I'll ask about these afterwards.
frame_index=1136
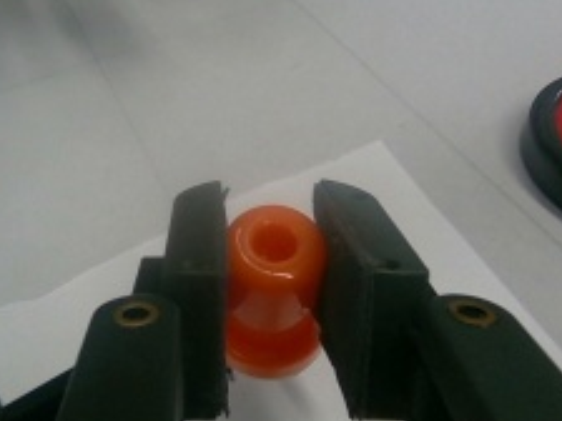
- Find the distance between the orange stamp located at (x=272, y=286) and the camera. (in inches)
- 3.2 in.
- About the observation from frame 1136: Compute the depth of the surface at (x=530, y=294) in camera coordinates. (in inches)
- 6.0 in.
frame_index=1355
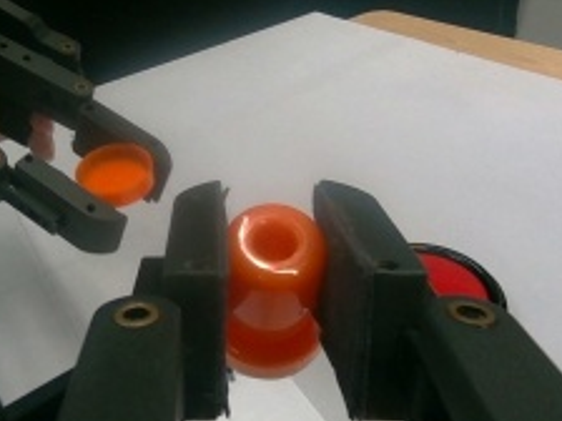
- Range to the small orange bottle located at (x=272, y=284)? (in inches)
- 3.3 in.
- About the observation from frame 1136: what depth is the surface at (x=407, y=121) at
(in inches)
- 7.7 in.
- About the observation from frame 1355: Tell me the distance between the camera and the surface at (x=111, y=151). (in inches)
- 7.3 in.
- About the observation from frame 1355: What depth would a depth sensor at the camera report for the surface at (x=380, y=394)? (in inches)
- 2.9 in.
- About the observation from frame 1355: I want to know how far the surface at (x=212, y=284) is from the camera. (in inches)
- 2.7 in.
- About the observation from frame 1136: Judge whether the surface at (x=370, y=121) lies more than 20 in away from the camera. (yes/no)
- No.
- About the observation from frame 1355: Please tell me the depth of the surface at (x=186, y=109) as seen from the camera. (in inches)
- 17.9 in.
